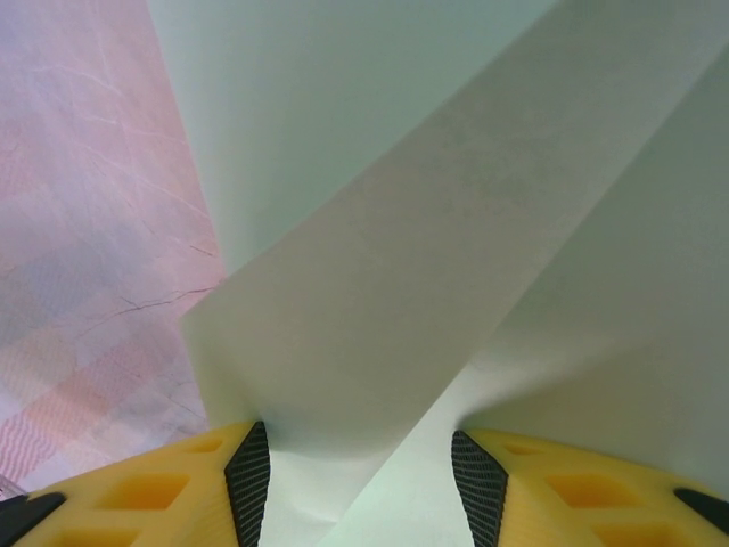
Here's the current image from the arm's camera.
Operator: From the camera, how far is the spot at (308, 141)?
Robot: Relative to the camera, the spot at (308, 141) sits at a depth of 2.9 inches.
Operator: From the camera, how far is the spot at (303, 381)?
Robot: Relative to the camera, the spot at (303, 381) sits at a depth of 3.7 inches.
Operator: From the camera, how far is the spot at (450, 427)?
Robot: Relative to the camera, the spot at (450, 427) sits at a depth of 3.6 inches.
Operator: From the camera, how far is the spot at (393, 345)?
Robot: Relative to the camera, the spot at (393, 345) sits at a depth of 3.2 inches.
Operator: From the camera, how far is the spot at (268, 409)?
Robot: Relative to the camera, the spot at (268, 409) sits at a depth of 3.9 inches.
